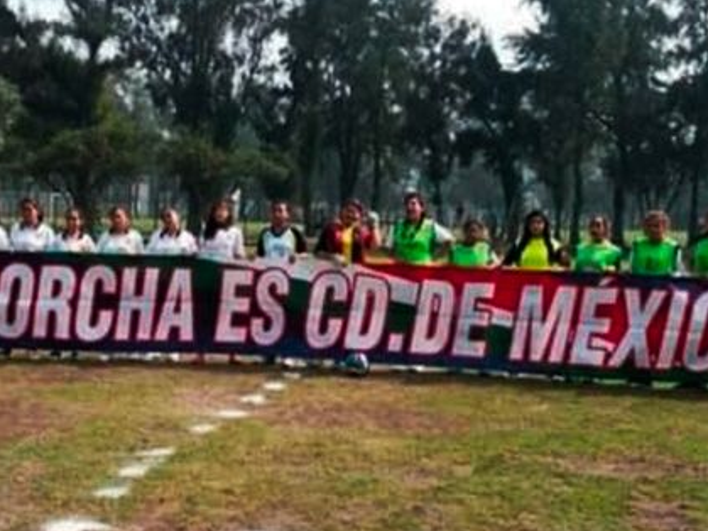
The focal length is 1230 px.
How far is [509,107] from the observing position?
56934 mm

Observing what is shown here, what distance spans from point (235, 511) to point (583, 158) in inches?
1990

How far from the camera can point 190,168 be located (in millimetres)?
53624

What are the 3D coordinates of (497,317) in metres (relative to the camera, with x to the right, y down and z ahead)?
(1.50, 0.54, 12.82)

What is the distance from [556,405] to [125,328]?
507cm

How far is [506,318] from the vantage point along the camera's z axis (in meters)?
12.8

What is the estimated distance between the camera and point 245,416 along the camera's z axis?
1004 centimetres

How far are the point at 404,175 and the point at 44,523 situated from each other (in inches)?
2786

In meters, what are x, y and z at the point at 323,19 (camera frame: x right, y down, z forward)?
(-1.43, -11.55, 57.95)

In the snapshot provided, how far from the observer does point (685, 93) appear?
53.3 meters

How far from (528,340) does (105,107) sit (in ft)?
153

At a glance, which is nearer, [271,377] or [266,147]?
[271,377]

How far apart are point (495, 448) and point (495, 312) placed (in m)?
4.13

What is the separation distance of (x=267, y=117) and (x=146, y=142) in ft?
27.6

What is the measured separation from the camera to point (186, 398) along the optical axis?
10955 millimetres

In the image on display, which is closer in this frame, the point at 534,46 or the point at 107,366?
the point at 107,366

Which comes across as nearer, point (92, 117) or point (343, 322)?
point (343, 322)

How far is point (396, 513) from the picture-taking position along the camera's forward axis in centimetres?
689

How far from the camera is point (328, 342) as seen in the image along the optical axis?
13.2 m

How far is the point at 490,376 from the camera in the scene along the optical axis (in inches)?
505

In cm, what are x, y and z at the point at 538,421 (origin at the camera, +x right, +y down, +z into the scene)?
(150, 128, 1002)
